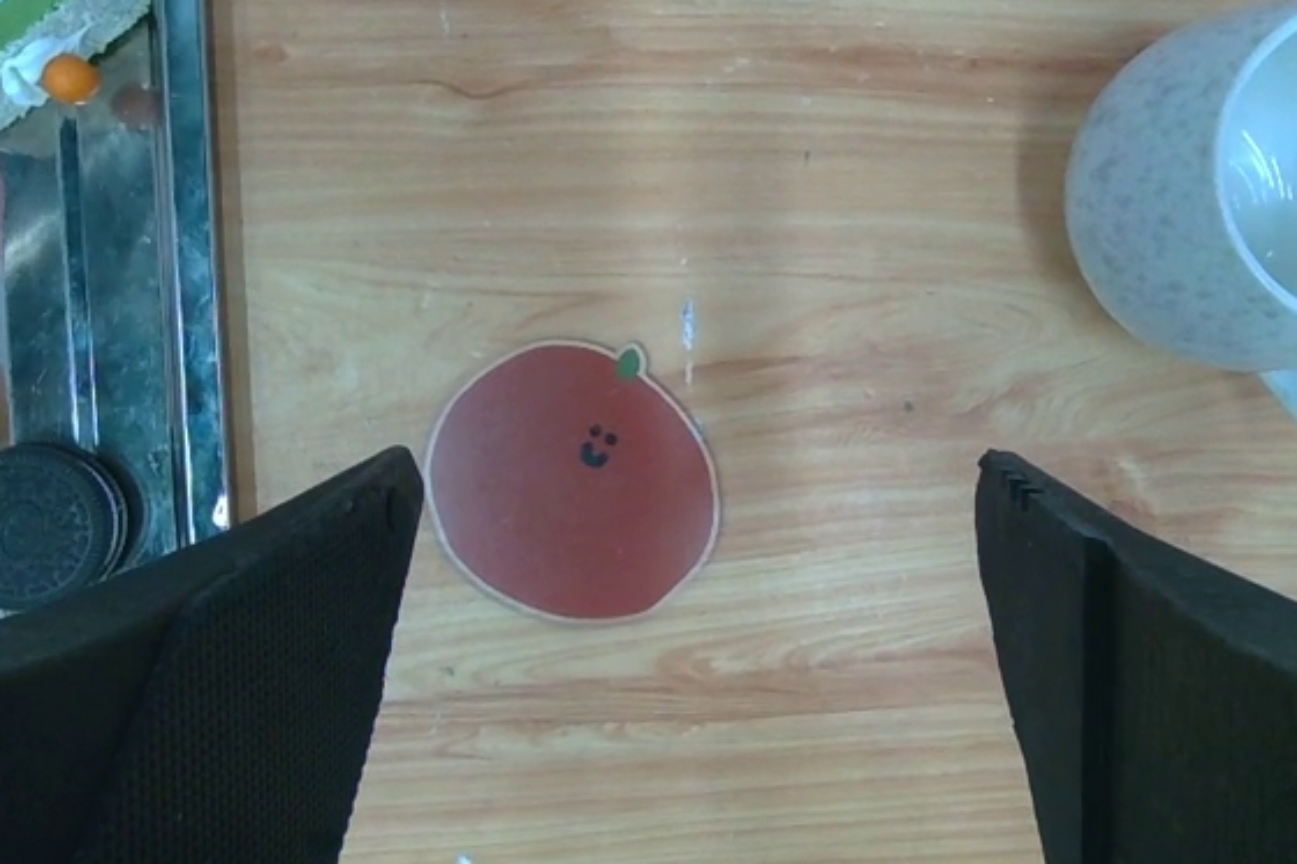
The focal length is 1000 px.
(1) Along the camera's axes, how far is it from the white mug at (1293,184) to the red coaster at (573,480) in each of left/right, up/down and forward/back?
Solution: left 21.5 cm, down 8.8 cm and forward 0.2 cm
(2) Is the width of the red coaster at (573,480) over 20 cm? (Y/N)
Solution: N
